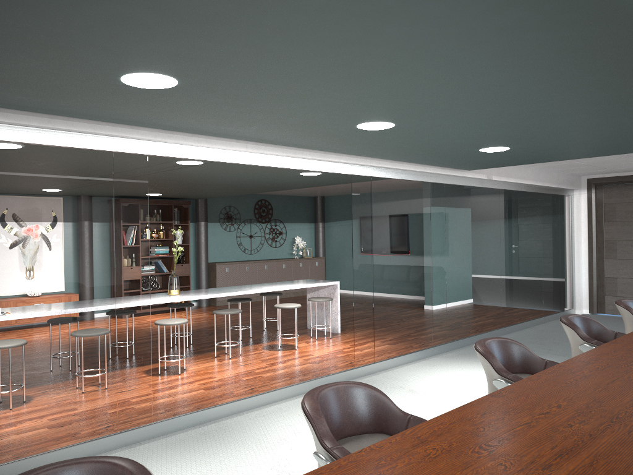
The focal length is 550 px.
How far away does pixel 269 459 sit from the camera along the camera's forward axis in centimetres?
325

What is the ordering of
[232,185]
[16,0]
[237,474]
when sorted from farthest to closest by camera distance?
[232,185]
[237,474]
[16,0]

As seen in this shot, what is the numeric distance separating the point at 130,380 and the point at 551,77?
3006 millimetres

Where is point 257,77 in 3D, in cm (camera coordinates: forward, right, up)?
(243, -26, 71)

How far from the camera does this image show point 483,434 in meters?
1.68

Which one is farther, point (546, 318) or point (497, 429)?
point (546, 318)

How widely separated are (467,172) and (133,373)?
432 centimetres

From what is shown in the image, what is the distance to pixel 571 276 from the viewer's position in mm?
8652

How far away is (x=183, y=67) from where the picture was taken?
227cm

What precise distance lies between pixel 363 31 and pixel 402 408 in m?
3.06

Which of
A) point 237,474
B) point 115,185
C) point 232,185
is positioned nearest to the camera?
point 237,474

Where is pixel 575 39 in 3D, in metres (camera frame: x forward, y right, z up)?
(2.03, 0.96, 0.73)

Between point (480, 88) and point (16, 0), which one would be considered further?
point (480, 88)

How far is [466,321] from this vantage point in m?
6.43

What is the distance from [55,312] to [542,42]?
2.90 m

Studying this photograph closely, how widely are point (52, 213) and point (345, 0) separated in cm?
233

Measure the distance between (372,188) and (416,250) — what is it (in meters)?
0.94

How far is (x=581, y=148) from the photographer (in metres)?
4.73

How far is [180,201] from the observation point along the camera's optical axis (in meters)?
9.80

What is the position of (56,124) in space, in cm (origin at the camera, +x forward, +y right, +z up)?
(315, -149, 65)

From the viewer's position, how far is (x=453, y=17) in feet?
5.89

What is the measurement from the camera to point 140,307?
11.8 feet

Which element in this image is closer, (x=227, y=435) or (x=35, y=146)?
(x=35, y=146)
